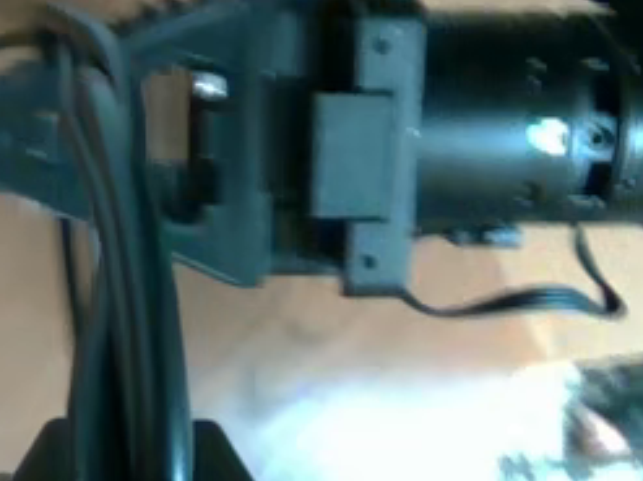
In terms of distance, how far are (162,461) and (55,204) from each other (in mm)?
124

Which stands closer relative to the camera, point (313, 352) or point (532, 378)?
point (313, 352)

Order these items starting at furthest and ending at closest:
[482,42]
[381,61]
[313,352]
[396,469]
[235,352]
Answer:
[396,469]
[313,352]
[235,352]
[482,42]
[381,61]

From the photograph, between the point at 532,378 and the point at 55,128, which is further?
the point at 532,378

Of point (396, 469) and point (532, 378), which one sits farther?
point (532, 378)

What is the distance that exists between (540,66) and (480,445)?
668 mm

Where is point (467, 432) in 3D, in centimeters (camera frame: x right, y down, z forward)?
(12.3, 17.0, 81.5)

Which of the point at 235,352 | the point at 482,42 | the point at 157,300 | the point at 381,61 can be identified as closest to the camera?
the point at 157,300

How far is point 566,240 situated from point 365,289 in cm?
78.7

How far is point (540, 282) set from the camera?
976 mm

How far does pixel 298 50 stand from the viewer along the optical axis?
0.18 meters

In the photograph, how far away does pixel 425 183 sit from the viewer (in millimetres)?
206

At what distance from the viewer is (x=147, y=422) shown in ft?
0.26

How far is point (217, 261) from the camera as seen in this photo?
0.619ft

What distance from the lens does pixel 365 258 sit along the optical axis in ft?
0.60

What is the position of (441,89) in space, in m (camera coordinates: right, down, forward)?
(0.026, -0.035, 0.201)

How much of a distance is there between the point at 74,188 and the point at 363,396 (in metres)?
0.51

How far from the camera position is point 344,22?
17.6 centimetres

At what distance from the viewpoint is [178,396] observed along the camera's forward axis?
0.08 metres

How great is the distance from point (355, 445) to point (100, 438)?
582mm

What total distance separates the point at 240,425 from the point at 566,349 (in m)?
0.56

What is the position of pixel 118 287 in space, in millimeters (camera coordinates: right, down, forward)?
(-20, 5, 84)

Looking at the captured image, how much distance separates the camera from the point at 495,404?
88.4cm
